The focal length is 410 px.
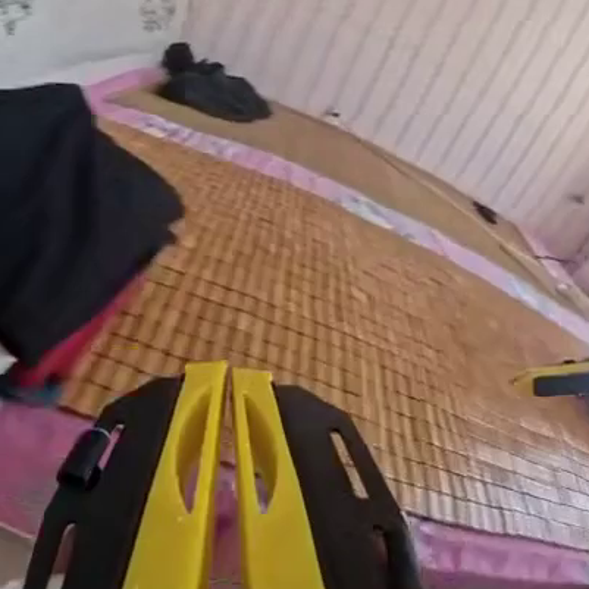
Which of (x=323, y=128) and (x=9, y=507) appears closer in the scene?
(x=9, y=507)

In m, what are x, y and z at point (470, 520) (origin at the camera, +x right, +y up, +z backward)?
(0.274, -0.322, -0.529)

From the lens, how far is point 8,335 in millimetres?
268

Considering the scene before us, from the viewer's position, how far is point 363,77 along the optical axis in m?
2.131

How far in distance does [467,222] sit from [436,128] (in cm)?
70.5

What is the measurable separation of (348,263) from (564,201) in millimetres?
2298

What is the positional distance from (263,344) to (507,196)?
241.7cm

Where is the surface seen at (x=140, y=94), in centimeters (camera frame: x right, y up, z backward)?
(-55.2, 77.3, -141.3)

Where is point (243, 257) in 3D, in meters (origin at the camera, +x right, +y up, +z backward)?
(-0.098, 0.072, -0.793)

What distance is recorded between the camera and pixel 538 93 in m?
2.076

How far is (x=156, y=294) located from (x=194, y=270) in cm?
10.5

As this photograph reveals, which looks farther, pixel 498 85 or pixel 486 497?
pixel 498 85

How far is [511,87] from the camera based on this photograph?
2075 millimetres

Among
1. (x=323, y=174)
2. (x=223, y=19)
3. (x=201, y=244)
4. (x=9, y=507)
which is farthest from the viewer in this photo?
(x=223, y=19)

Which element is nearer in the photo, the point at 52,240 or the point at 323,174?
the point at 52,240

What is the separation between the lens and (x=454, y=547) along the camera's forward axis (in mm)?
497

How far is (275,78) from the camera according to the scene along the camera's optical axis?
7.048ft

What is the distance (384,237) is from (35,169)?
3.343 feet

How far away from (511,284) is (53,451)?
1.602 m

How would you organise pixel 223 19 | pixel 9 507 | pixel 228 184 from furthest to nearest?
1. pixel 223 19
2. pixel 228 184
3. pixel 9 507

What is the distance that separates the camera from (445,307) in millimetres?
1047

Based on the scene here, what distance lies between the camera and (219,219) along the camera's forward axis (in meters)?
0.878

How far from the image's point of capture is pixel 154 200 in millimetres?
508
